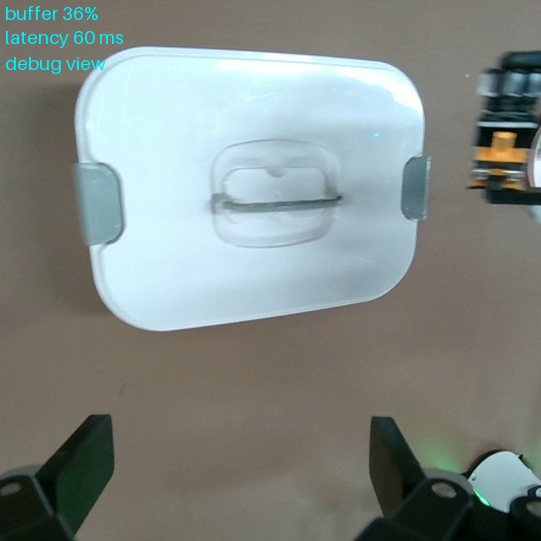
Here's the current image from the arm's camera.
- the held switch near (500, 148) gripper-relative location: 16.1 cm to the right, then 13.4 cm up, then 12.9 cm forward
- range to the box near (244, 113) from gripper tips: 29.0 cm
